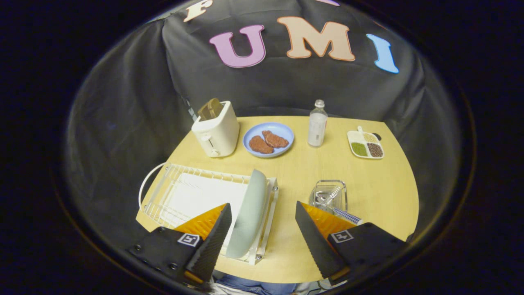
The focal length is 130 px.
### Check whether the blue plate at (281, 130) measures more than 11 inches from side to side. Yes or no?
no

### Between the white toaster at (215, 131) and the blue plate at (281, 130), how far is it in inches?
11.3 inches

### Which of these is closer to the viewer: the white toaster at (215, 131) or the blue plate at (281, 130)?
the white toaster

